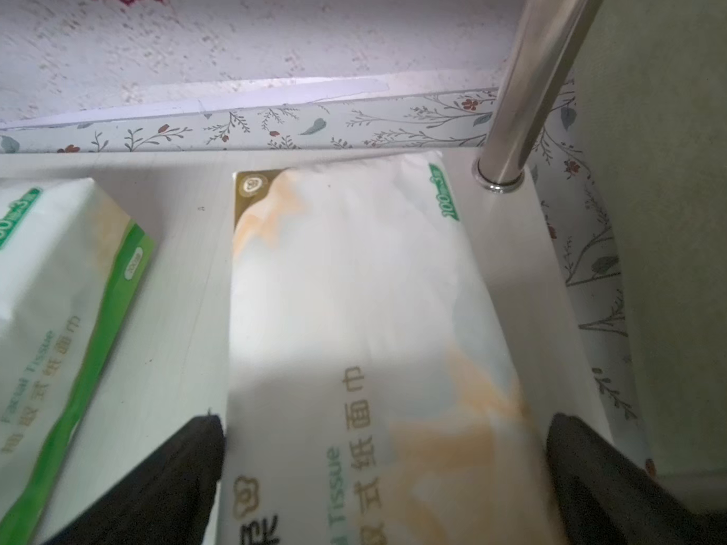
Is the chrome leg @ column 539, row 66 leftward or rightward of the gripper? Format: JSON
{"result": "right"}
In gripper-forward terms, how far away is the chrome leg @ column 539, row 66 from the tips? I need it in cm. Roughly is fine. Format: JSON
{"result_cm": 11}
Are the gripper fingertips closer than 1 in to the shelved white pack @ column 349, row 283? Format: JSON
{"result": false}
